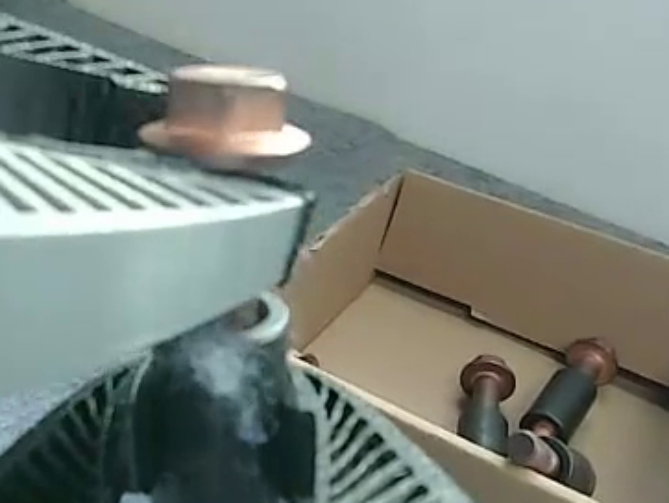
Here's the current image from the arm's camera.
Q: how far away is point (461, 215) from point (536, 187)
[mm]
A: 153
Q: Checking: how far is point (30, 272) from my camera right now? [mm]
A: 64
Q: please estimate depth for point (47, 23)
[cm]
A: 64.4
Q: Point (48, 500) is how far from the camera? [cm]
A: 9.1
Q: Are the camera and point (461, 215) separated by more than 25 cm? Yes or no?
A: yes
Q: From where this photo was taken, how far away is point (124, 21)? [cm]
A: 66.9
